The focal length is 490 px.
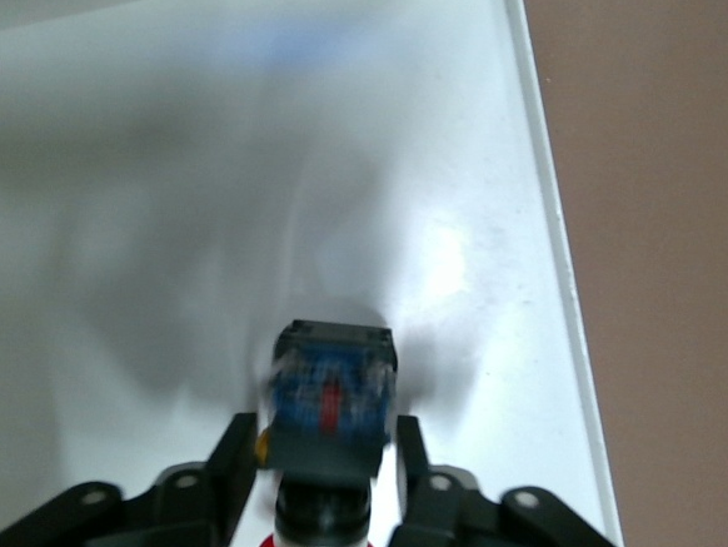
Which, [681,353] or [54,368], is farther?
[681,353]

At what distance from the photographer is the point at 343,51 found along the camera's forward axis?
0.175m

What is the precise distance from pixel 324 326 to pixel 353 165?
0.062 metres

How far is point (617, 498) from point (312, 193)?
0.254 meters

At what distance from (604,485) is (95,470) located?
0.208 m

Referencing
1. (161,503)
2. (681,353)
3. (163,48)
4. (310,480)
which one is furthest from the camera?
(681,353)

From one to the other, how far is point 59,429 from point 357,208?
0.145 m

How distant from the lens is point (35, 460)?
189 mm

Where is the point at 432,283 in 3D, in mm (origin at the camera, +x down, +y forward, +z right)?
(4, 184, 26)

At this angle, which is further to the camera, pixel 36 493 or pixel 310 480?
pixel 36 493

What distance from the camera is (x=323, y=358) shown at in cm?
13.4

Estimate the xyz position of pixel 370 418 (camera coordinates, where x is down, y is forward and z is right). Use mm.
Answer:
(39, 131, 2)

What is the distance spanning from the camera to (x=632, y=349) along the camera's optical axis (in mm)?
272

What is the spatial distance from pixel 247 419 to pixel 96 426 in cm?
7.9

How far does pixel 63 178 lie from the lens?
0.589 ft

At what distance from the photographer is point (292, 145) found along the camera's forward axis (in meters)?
0.179

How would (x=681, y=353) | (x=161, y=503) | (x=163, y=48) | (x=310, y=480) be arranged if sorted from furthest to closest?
(x=681, y=353)
(x=163, y=48)
(x=310, y=480)
(x=161, y=503)

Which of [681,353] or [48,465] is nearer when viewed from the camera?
[48,465]

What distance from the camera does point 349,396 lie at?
0.429 ft

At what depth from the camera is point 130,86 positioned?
177 millimetres

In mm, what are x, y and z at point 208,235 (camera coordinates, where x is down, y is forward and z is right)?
(-14, 182, -59)

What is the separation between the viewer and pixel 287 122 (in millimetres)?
178

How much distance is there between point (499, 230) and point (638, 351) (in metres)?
0.150
